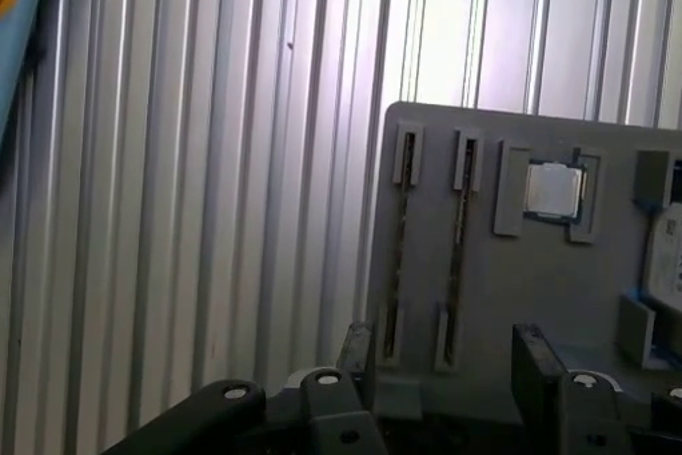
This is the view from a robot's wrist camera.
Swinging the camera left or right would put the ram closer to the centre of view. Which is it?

right

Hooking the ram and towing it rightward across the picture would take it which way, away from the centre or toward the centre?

away from the centre

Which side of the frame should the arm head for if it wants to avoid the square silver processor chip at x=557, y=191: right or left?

left

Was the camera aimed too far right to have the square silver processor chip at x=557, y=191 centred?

no

